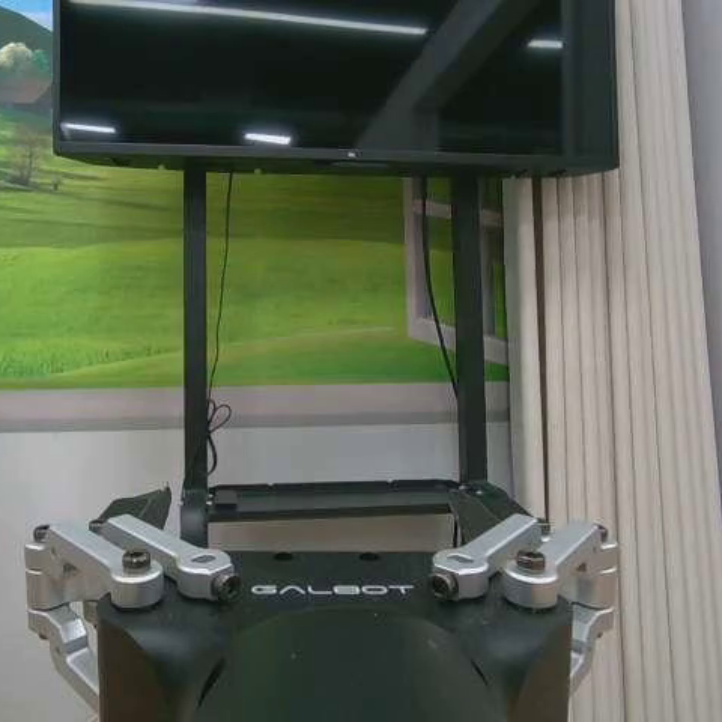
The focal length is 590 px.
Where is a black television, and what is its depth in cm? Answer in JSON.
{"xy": [285, 86], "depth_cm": 96.5}
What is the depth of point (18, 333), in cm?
117.1
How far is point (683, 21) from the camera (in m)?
1.184
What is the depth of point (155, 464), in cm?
117.6
